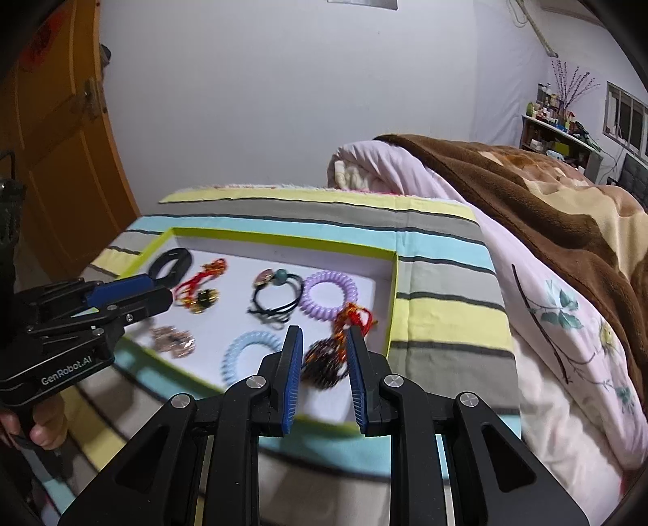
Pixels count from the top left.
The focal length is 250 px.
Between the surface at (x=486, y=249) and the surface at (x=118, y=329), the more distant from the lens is the surface at (x=486, y=249).
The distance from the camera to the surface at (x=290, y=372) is 88 mm.
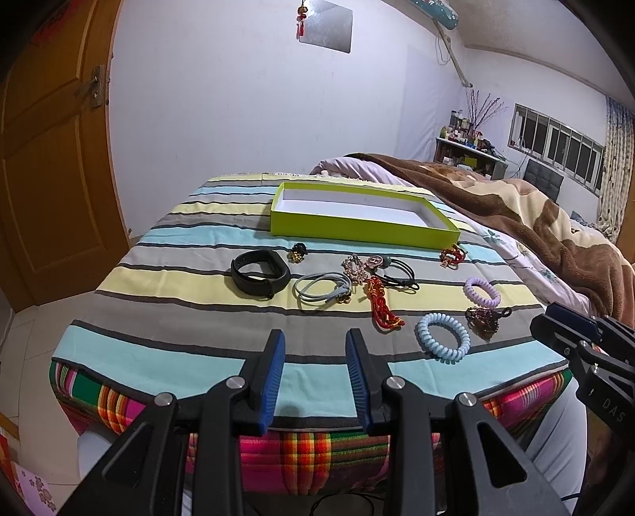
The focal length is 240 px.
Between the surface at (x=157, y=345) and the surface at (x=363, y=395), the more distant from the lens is the surface at (x=157, y=345).
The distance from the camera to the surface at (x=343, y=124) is 1470 mm.
